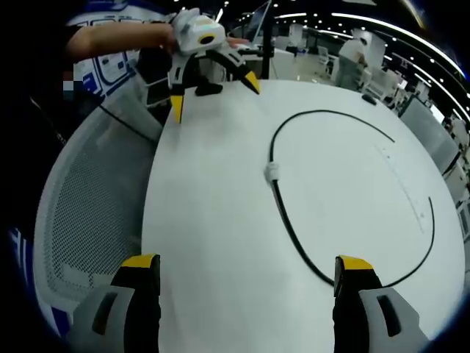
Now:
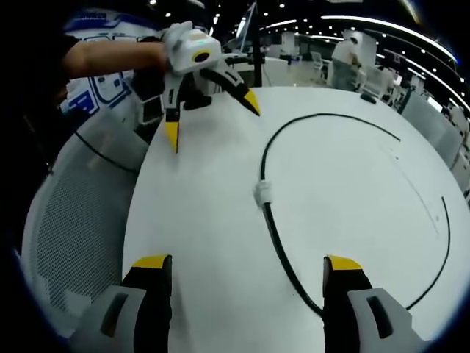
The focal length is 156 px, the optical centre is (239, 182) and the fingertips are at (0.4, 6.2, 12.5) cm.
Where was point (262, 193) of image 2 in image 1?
[271, 172]
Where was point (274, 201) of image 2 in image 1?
[280, 179]
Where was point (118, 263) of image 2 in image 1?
[135, 240]
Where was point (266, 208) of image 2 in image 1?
[274, 185]
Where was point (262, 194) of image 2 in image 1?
[271, 173]
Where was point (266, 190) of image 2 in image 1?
[274, 170]
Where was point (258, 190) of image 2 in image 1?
[267, 169]
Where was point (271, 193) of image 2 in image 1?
[278, 172]
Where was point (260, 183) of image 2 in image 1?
[269, 164]
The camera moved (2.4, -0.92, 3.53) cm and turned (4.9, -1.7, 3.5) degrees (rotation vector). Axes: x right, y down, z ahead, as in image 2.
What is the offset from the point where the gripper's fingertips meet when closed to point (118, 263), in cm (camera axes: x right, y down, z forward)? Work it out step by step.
Match in image 1: (135, 240)
Lens distortion: too large to triangulate
Depth by eye ≈ 16.8 cm
Right of the camera ≈ -19.7 cm
Down from the camera ≈ 13.2 cm
From the fingertips = (right, down, depth) - fingertips = (-19.7, 13.2, 16.8) - (0.4, 6.2, 12.5) = (-20.1, 7.0, 4.3) cm
Is that point where the fingertips would close? no
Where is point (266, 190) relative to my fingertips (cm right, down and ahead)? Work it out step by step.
Match in image 1: (274, 170)
Lens distortion: too large to triangulate
Depth by eye ≈ 20.0 cm
Right of the camera = (x - centre x) * depth / focal length = (266 - 239) * 20.0 / 156 = 3.5 cm
Down from the camera = (y - centre y) * depth / focal length = (190 - 182) * 20.0 / 156 = 1.0 cm
From the fingertips = (right, down, depth) - fingertips = (3.5, 1.0, 20.0) - (0.4, 6.2, 12.5) = (3.1, -5.2, 7.5) cm
Is that point where the fingertips would close? no
